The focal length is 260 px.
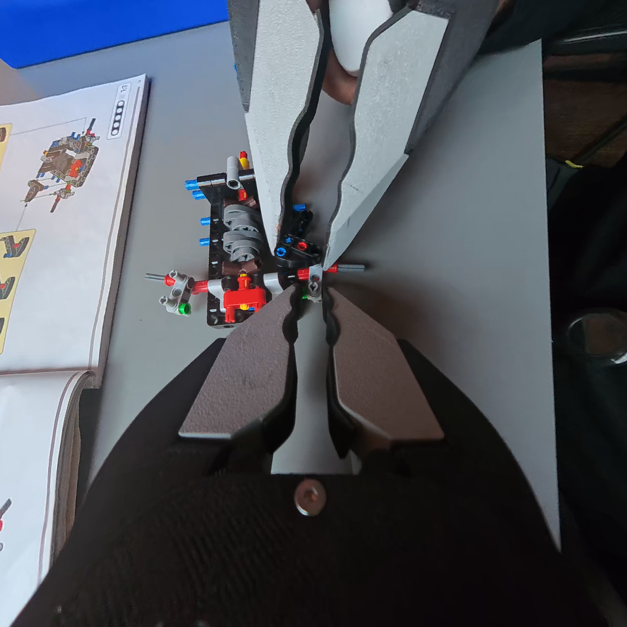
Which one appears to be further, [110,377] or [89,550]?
[110,377]

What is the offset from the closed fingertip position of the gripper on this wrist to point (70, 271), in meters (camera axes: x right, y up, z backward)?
(-0.178, 0.016, -0.041)

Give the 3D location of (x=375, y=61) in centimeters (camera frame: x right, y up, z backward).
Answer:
(2.3, 9.4, -9.8)

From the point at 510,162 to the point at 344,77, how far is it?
0.11m

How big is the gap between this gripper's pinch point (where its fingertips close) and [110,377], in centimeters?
14.5

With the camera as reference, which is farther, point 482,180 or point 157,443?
point 482,180

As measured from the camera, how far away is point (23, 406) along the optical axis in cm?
15.8

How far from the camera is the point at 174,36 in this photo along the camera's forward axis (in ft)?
0.82

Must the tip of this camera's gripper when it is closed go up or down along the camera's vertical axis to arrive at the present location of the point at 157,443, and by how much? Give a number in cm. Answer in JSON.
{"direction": "down", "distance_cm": 4.6}

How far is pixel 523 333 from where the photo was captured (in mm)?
138

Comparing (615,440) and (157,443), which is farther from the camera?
(615,440)

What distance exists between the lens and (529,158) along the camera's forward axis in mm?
161

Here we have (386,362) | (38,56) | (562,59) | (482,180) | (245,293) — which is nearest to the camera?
(386,362)

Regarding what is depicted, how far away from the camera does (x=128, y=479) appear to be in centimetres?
5.6

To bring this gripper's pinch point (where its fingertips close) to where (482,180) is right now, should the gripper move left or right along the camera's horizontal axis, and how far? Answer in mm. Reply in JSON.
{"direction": "right", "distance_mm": 105}

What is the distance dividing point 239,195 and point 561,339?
206mm

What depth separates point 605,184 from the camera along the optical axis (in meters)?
0.20

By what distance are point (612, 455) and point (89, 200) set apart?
1.290ft

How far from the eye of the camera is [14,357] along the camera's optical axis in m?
0.18

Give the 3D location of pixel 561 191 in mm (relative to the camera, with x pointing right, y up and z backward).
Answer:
(241, 118, -255)

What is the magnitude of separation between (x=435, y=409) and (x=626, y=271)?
15.9 cm

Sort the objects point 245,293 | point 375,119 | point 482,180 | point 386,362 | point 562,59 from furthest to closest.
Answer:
point 562,59 → point 482,180 → point 245,293 → point 375,119 → point 386,362

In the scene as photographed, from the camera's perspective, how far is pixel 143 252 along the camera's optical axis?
0.633 feet

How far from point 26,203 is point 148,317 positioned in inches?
6.47

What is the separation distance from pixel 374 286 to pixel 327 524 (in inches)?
5.04

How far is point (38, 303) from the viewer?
0.19 m

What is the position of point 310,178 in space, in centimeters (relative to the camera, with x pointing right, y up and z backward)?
(-0.2, 9.5, -18.5)
